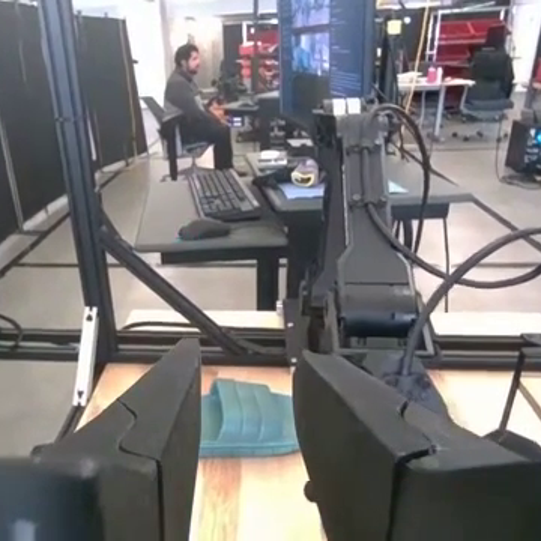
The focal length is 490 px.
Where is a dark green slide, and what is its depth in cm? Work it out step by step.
Location: (247, 414)
Edges: (247, 383), (249, 456)
Apparent size = √((249 - 247)² + (456 - 383)²) = 73 px
Actual size ≈ 9.4 cm
Distance = focal length × actual size / apparent size = 490 × 9.4 / 73 = 63.1 cm
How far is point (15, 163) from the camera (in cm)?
375.4
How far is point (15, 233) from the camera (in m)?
3.82
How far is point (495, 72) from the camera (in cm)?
531.8
